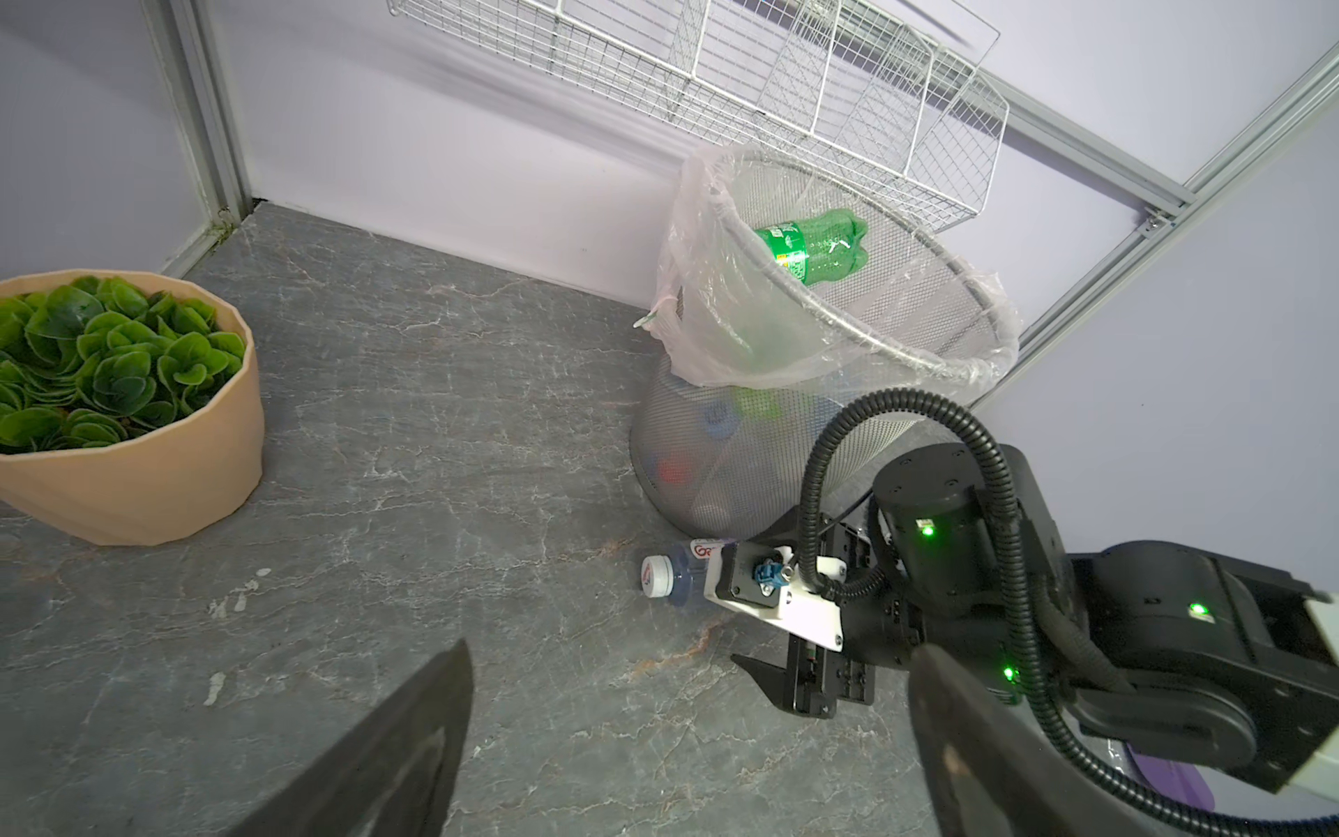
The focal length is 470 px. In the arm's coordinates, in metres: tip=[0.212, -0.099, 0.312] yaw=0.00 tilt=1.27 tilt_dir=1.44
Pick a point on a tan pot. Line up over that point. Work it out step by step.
Tan pot: pixel (145, 471)
Going straight down, the gripper lands: below the image
Error right in the image ~ -0.228 m
Error up in the image ~ 0.135 m
Image right, in the arm's axes = (cos(yaw), sin(yaw)) = (cos(0.00), sin(0.00)) = (1.000, 0.000)
Image up, in the arm's axes = (-sin(yaw), cos(yaw)) = (0.000, 1.000)
Move = error right * image right + error up * image up = -0.228 * (1.000, 0.000) + 0.135 * (0.000, 1.000) = (-0.228, 0.135) m
New position = tip + move = (0.212, -0.099) + (-0.228, 0.135) = (-0.016, 0.036) m
Distance to move = sqrt((-0.228)**2 + 0.135**2) = 0.265 m
Already lined up (within 0.02 m)? 0.265 >= 0.02, so no
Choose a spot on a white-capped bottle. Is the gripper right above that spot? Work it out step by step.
White-capped bottle: pixel (677, 576)
Going straight down, the gripper lands: below the image
Error right in the image ~ 0.111 m
Error up in the image ~ 0.160 m
Image right, in the arm's axes = (cos(yaw), sin(yaw)) = (cos(0.00), sin(0.00)) = (1.000, 0.000)
Image up, in the arm's axes = (-sin(yaw), cos(yaw)) = (0.000, 1.000)
Move = error right * image right + error up * image up = 0.111 * (1.000, 0.000) + 0.160 * (0.000, 1.000) = (0.111, 0.160) m
New position = tip + move = (0.212, -0.099) + (0.111, 0.160) = (0.323, 0.061) m
Distance to move = sqrt(0.111**2 + 0.160**2) = 0.195 m
Lined up (within 0.02 m)? 0.195 >= 0.02, so no
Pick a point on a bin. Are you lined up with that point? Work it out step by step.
Bin: pixel (689, 434)
Going straight down, the gripper lands: below the image
Error right in the image ~ 0.094 m
Error up in the image ~ 0.248 m
Image right, in the arm's axes = (cos(yaw), sin(yaw)) = (cos(0.00), sin(0.00)) = (1.000, 0.000)
Image up, in the arm's axes = (-sin(yaw), cos(yaw)) = (0.000, 1.000)
Move = error right * image right + error up * image up = 0.094 * (1.000, 0.000) + 0.248 * (0.000, 1.000) = (0.094, 0.248) m
New position = tip + move = (0.212, -0.099) + (0.094, 0.248) = (0.306, 0.149) m
Distance to move = sqrt(0.094**2 + 0.248**2) = 0.265 m
Lined up (within 0.02 m)? 0.265 >= 0.02, so no
